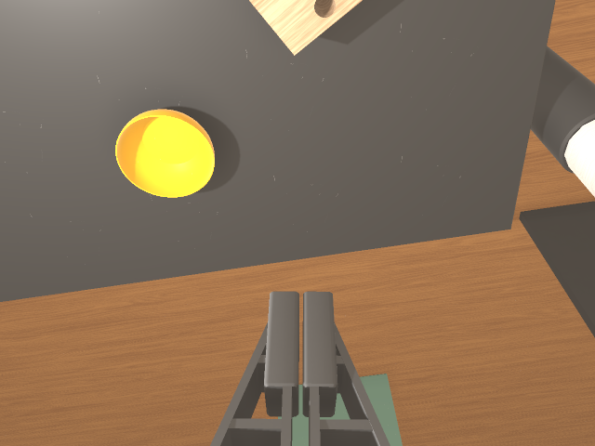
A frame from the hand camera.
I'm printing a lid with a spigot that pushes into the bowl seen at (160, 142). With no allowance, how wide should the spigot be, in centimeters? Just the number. 10
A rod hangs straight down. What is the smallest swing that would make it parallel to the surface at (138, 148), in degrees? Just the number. 46
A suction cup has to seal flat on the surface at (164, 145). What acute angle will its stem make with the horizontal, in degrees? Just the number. 90
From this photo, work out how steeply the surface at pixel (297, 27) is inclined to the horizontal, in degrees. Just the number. 0
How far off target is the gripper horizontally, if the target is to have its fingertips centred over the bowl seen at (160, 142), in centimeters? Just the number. 22
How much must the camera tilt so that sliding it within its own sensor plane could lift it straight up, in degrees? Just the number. 50
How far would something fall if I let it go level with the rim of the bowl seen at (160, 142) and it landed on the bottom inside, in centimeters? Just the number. 4
